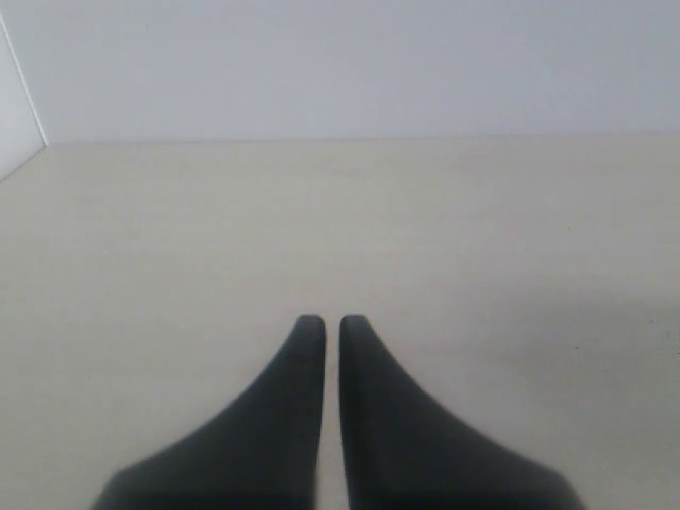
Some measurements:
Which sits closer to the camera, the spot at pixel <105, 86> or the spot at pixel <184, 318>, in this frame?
The spot at pixel <184, 318>.

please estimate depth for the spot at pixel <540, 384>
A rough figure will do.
34 cm.

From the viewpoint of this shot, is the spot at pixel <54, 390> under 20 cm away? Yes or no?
No.

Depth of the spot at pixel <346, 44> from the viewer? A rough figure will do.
62 cm.

